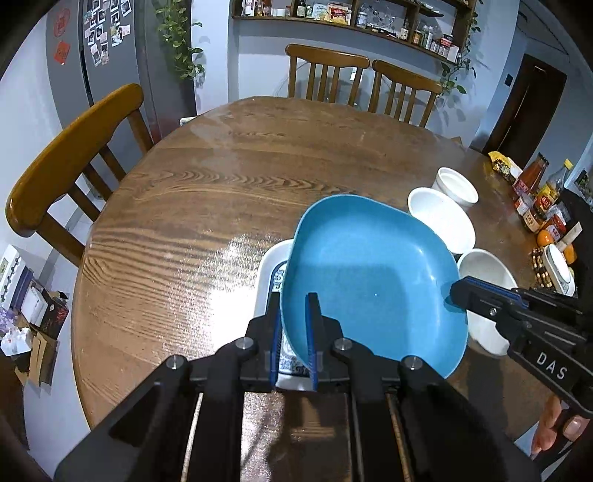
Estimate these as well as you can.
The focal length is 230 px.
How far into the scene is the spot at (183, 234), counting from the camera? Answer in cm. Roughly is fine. Looks like 26 cm.
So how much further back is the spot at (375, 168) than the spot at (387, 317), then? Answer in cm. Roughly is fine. Looks like 25 cm.
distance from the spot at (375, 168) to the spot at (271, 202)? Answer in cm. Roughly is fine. I get 21 cm.
